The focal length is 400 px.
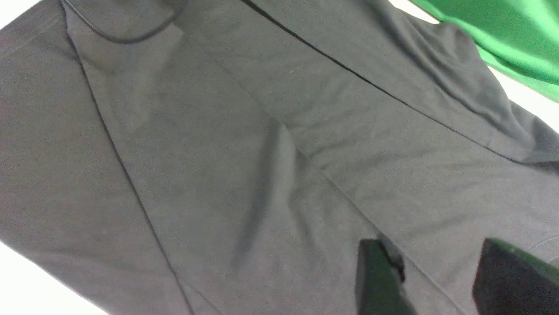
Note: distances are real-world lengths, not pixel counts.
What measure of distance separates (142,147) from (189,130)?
0.05 metres

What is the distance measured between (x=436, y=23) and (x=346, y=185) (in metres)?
0.30

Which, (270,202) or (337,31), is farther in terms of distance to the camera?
(337,31)

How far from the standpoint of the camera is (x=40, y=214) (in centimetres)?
33.4

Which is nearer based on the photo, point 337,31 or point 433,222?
point 433,222

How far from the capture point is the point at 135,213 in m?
0.35

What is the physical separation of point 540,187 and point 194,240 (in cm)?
39.5

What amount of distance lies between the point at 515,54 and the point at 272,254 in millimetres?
423

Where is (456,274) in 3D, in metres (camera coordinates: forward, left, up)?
(0.390, -0.165, -0.108)

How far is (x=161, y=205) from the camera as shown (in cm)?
35.9

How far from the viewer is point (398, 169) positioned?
433 mm

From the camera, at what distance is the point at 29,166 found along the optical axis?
0.35 metres

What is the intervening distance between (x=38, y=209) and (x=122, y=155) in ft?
0.27

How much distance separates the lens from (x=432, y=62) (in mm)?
522

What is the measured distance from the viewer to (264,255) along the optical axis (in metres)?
0.36

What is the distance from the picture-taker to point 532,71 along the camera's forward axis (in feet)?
1.73

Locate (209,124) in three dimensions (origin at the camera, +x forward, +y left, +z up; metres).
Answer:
(0.406, 0.080, 0.041)

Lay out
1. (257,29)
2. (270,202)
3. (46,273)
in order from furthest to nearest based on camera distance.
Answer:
(257,29), (270,202), (46,273)

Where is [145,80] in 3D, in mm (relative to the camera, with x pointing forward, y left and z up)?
(413, 148, 88)

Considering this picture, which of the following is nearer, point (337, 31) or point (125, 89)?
point (125, 89)

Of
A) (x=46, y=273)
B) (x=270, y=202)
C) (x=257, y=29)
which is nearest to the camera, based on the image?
(x=46, y=273)

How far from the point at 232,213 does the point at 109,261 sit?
4.29 inches

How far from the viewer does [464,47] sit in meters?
0.54
